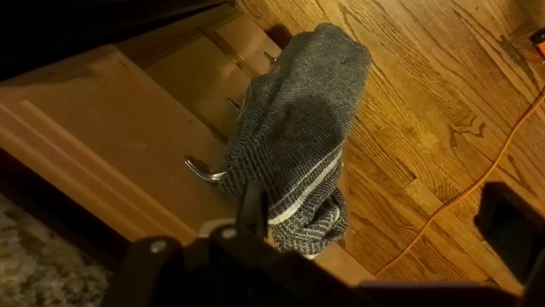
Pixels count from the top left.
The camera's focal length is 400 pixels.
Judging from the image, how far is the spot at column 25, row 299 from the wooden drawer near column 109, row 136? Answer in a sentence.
A straight line from the spot at column 25, row 299 to the wooden drawer near column 109, row 136 would be 94 mm long.
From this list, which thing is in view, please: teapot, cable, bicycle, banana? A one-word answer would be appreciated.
Cable
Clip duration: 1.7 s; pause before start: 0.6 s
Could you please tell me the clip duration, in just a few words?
1.7 s
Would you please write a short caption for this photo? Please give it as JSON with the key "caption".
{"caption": "A dark grey cloth with a pale stripe hanging by wooden cabinetry, above a wood floor."}
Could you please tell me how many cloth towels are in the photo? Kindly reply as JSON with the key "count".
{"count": 1}
